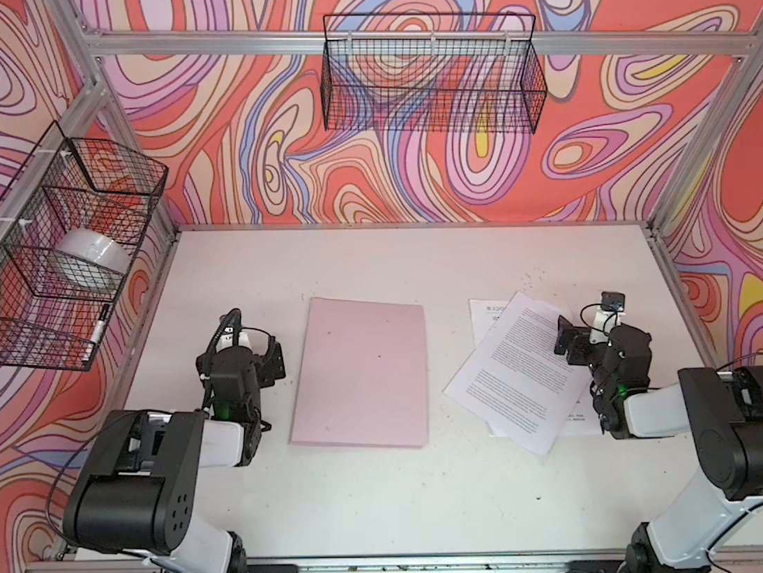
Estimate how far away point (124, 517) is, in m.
0.44
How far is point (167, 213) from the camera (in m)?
1.22
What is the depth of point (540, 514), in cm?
82.2
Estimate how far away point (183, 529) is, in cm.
47.8
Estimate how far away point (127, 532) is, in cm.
43.9
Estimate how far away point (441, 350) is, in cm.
101.1
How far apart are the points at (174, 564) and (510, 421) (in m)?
0.58
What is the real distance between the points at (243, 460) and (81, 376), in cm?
43.0
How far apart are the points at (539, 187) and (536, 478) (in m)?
0.66
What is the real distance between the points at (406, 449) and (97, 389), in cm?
60.4
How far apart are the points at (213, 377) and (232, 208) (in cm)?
61.4
